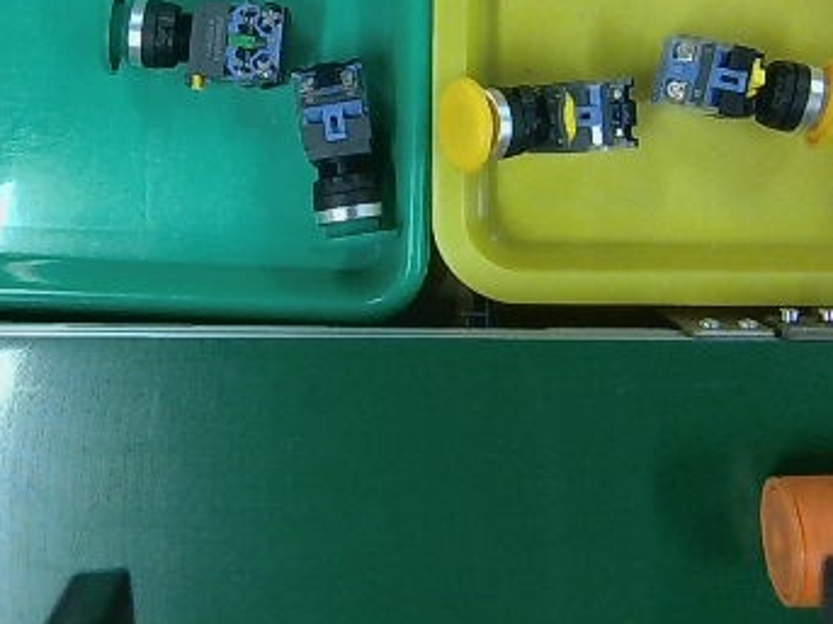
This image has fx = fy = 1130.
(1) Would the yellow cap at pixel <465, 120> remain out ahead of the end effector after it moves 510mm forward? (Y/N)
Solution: N.
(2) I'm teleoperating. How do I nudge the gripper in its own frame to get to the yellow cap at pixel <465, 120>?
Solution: 18mm to the right, 50mm up, 295mm forward.
